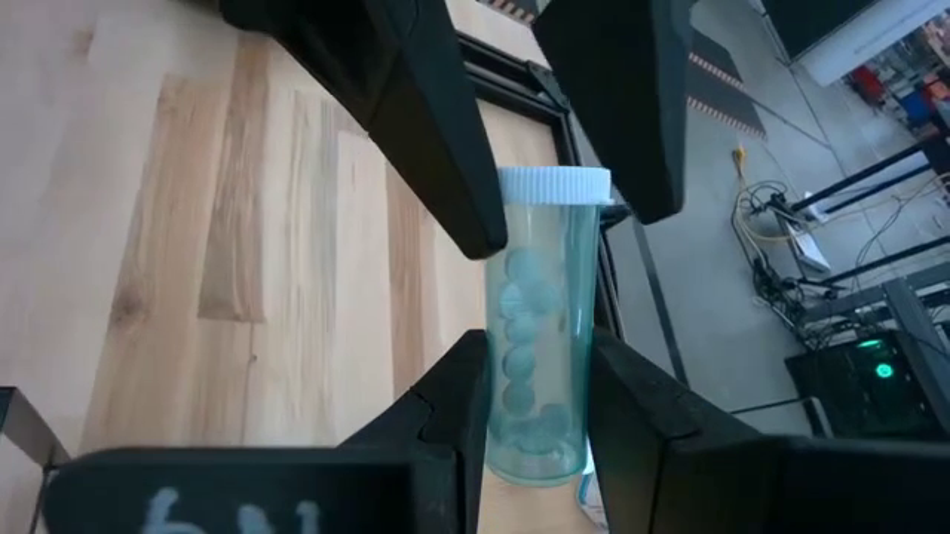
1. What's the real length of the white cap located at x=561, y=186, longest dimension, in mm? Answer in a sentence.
The maximum extent of the white cap located at x=561, y=186 is roughly 20 millimeters.
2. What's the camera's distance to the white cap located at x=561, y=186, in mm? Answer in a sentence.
Along the camera's viewing axis, the white cap located at x=561, y=186 is 87 millimeters out.
